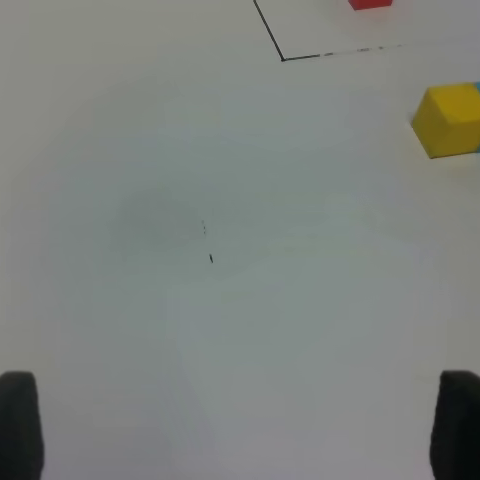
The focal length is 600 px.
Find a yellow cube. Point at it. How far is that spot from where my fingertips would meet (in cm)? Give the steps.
Where the fingertips would meet: pixel (243, 391), depth ≈ 12.4 cm
Yellow cube: pixel (453, 120), depth ≈ 44.3 cm
Ahead = object depth − fingertip depth = 44.3 − 12.4 = 31.9 cm
Right of the fingertips ≈ 16.1 cm
Down from the fingertips ≈ -12.0 cm
Distance = √(ahead² + right² + down²) = √(31.9² + 16.1² + (-12.0)²) = 37.7 cm
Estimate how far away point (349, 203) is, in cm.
44.3
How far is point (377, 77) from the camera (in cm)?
52.5
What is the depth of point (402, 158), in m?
0.47
